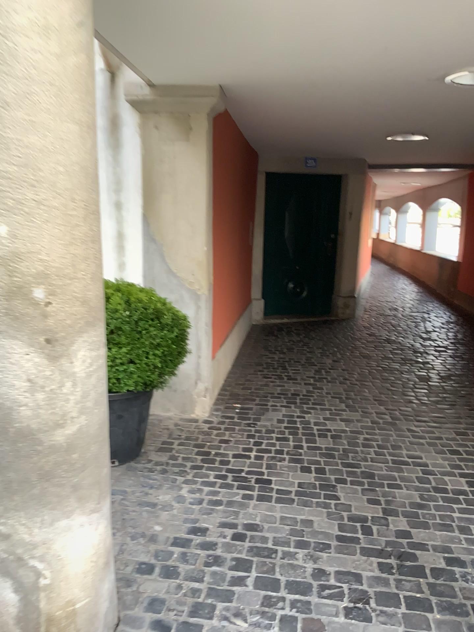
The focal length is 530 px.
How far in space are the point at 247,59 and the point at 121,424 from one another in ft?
6.54

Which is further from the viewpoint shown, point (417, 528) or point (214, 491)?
point (214, 491)

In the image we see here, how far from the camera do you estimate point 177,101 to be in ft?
10.8

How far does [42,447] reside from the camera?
1527mm

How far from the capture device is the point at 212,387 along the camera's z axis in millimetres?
3803

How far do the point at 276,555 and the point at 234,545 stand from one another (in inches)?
7.3

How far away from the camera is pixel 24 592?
1.60m

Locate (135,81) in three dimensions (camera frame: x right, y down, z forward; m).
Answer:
(-0.61, -1.39, 3.17)

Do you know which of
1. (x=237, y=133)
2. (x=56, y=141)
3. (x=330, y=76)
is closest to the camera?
(x=56, y=141)

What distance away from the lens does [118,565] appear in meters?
2.13

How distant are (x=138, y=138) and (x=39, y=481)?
2.44 metres

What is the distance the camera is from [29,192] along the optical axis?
1397 mm

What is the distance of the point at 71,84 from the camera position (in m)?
1.42

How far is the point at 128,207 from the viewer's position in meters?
3.48

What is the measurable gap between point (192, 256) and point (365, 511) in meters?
1.85

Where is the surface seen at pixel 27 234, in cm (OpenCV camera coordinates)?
(-56, -21, 141)

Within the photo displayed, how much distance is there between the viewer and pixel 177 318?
3.01m

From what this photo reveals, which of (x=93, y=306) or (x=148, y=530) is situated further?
(x=148, y=530)

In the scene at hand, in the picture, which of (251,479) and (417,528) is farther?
(251,479)

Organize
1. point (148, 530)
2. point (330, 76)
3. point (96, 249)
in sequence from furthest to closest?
point (330, 76)
point (148, 530)
point (96, 249)

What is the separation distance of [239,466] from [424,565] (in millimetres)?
1106

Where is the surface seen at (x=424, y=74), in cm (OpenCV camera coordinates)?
(101, -129, 285)

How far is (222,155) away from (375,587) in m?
3.82
